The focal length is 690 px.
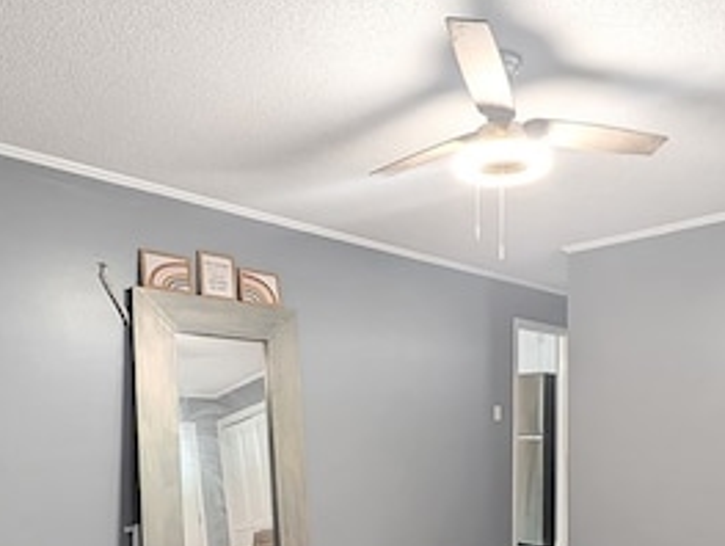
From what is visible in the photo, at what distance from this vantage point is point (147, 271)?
377 centimetres

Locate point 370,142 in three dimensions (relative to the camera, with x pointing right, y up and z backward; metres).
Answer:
(0.07, 0.53, -3.16)

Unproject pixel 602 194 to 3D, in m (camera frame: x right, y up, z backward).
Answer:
(1.28, 0.39, -3.61)

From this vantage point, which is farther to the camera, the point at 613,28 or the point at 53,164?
the point at 53,164

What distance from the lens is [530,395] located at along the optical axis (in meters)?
6.17

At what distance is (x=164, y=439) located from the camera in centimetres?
355

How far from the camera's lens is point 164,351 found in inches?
145

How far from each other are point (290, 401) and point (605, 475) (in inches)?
80.2

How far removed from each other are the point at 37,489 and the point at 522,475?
4.07 meters

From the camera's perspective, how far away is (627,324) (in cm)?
418

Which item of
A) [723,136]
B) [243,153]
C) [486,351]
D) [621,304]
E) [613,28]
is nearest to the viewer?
[613,28]

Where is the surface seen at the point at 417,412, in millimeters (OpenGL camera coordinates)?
(414, -1010, -4769)

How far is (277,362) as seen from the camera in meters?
4.06

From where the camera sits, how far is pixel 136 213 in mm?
3834

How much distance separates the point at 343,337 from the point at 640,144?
2.56 m

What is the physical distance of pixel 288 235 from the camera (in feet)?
14.3

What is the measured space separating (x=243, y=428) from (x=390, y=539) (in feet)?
4.48

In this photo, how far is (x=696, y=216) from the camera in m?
3.86

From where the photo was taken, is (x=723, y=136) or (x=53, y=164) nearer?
(x=723, y=136)

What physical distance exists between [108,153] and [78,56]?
904 millimetres

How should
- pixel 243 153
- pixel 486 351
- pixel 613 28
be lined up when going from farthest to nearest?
pixel 486 351 → pixel 243 153 → pixel 613 28

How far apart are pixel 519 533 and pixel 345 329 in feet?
9.28
